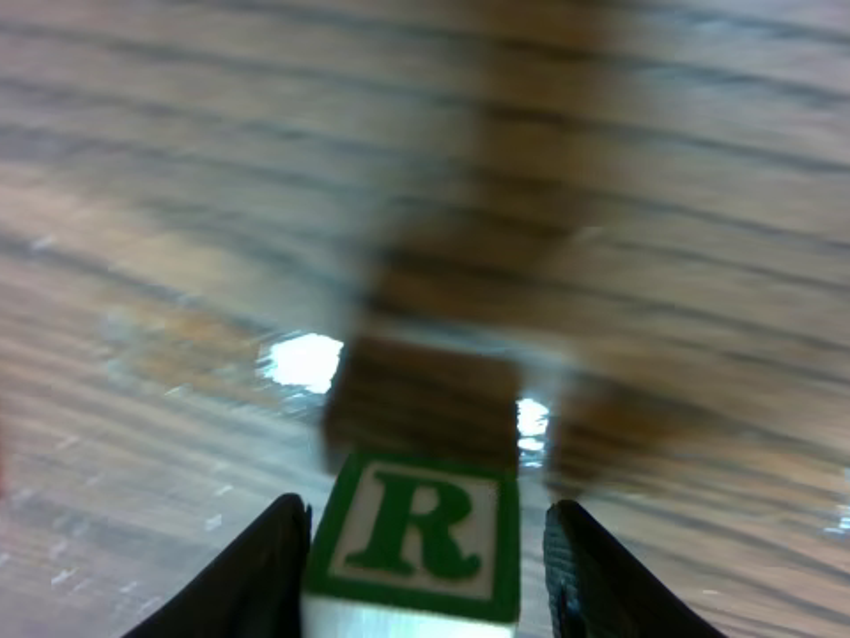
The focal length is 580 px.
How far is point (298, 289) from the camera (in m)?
0.088
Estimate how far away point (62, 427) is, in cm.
10.8
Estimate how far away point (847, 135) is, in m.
0.069
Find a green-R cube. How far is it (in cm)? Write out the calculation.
Position in the image: (415, 552)
Edges: (314, 545), (517, 545)
Size in the image = 517 - 314 = 203 px
True size ≈ 2.9 cm
Distance from the camera = focal length * true size / size in the image = 580 * 2.9 / 203 = 8.3 cm
